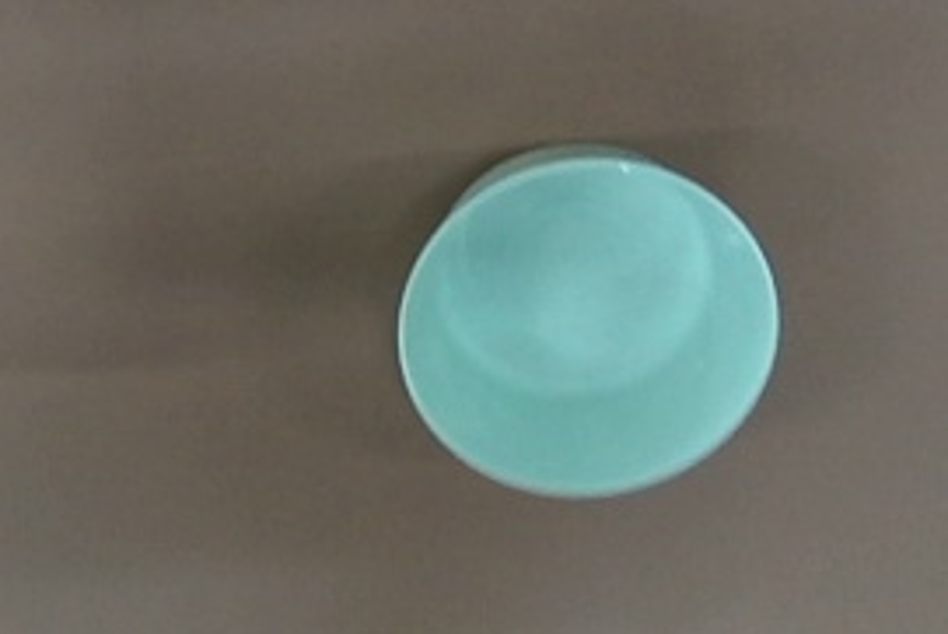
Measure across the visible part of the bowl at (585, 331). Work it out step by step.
True size ≈ 11.6 cm
Opposite edges: (511, 484), (667, 170)
Size in pixels = √((667 - 511)² + (484 - 170)²) = 351 px
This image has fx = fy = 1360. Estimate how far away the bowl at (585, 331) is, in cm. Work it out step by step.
Distance = focal length × true size / size in pixels = 1360 × 11.6 / 351 = 44.9 cm
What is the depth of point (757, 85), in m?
0.442
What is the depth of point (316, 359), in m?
0.484
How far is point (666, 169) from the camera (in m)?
0.433
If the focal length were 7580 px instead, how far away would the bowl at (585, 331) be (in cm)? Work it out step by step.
Distance = focal length × true size / size in pixels = 7580 × 11.6 / 351 = 250.5 cm
